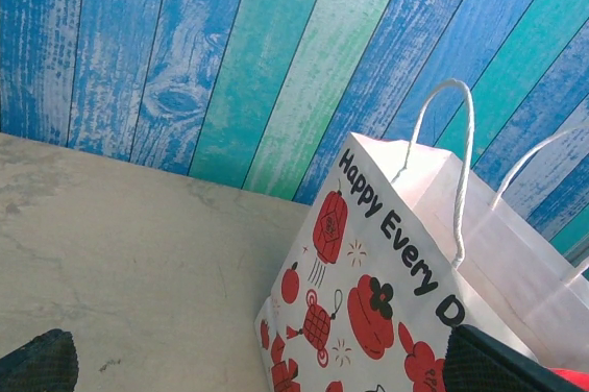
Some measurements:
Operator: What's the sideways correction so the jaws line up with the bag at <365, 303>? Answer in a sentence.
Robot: The lateral shift required before the jaws line up with the bag at <365, 303> is 8 centimetres to the right.
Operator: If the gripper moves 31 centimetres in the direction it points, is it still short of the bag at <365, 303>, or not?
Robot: No
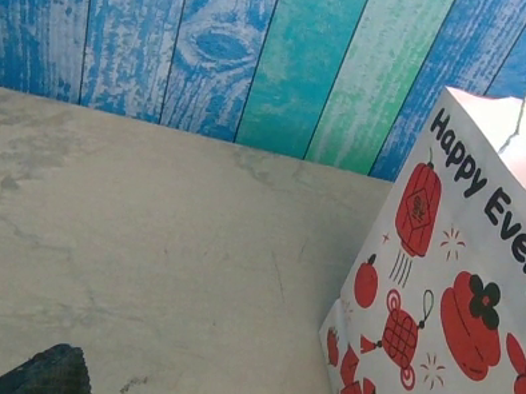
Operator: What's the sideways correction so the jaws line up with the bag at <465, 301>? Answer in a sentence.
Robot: The lateral shift required before the jaws line up with the bag at <465, 301> is 8 centimetres to the right.
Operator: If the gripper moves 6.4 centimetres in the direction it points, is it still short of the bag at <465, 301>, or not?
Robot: Yes
